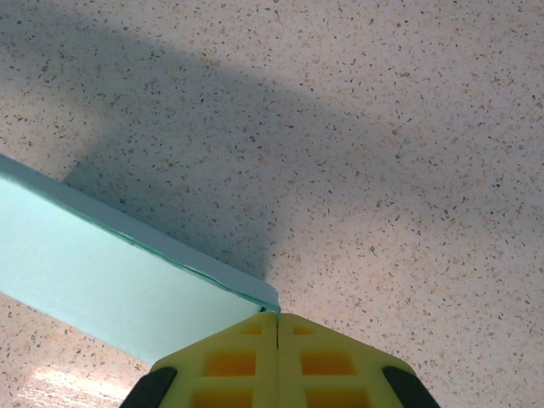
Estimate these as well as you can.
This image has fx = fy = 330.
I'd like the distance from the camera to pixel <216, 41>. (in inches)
9.3
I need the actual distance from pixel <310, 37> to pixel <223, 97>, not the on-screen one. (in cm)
7.8
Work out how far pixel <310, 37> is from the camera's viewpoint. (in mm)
240
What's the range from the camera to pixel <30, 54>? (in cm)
23.2
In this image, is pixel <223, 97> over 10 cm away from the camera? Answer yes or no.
yes
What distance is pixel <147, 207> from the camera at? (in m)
0.224
